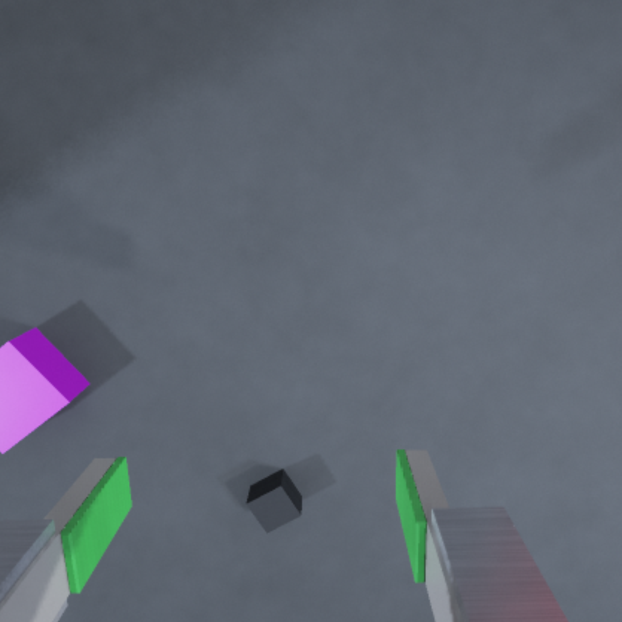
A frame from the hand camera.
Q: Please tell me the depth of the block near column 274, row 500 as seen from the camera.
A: 26.4 centimetres
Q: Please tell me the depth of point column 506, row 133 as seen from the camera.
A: 21.8 centimetres
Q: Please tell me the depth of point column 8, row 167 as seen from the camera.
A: 22.8 centimetres
